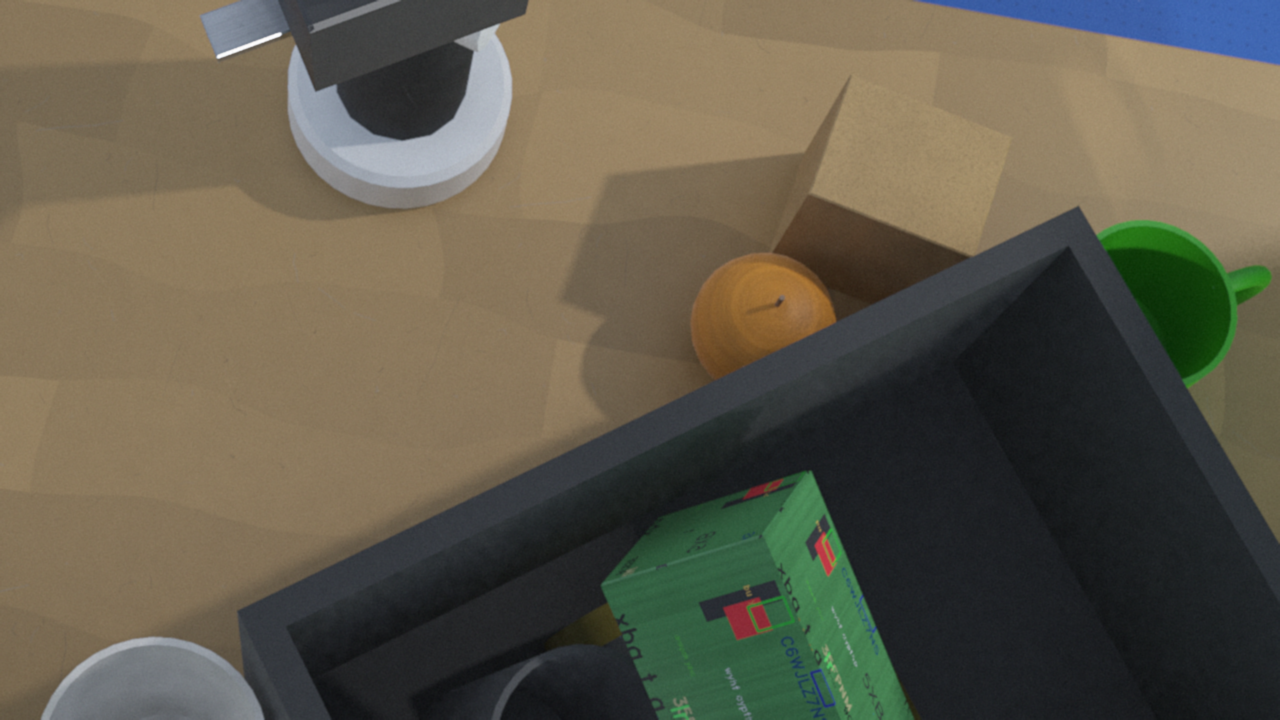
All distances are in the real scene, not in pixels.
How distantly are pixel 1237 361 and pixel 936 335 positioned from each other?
21.6 cm

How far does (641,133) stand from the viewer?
1081 mm

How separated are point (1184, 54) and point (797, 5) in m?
0.205

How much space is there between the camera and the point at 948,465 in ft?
3.452

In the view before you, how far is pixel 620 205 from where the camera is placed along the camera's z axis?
1068 mm

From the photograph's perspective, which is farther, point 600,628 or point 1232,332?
point 1232,332

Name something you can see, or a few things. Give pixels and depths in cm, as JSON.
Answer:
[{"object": "box", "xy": [889, 192], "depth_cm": 98.8}]

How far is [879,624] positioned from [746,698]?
0.201 m

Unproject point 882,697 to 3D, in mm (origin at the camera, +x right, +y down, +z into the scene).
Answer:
(96, 133, 872)

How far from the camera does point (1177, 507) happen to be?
0.922m

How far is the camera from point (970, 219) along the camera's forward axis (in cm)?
99.0

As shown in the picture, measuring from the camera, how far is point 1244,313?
3.618 feet

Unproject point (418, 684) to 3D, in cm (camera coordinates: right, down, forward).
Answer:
(-9.9, 14.5, 98.3)

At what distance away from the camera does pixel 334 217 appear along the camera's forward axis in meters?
1.044

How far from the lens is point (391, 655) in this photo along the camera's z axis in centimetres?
98.5

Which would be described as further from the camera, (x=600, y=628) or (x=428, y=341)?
(x=428, y=341)

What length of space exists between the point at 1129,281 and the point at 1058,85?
0.371ft

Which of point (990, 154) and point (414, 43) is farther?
point (990, 154)
